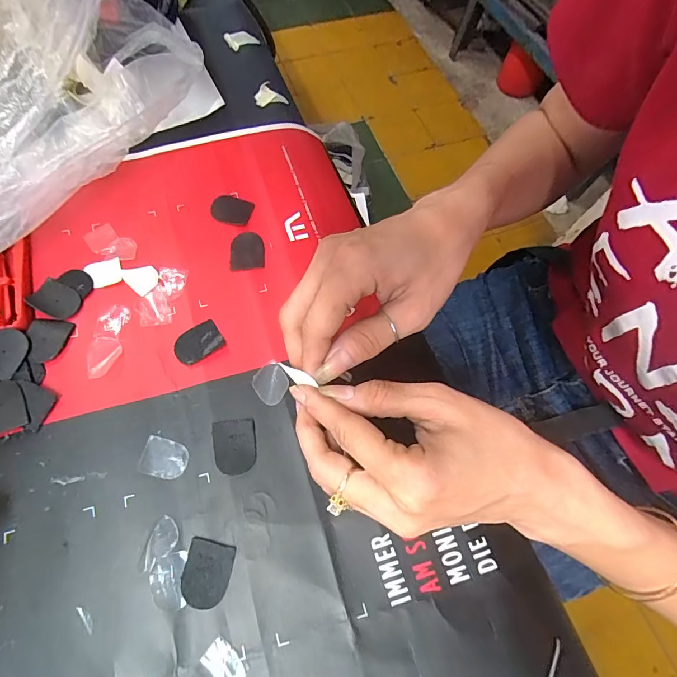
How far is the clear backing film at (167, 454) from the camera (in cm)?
25.4
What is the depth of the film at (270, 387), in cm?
27.2
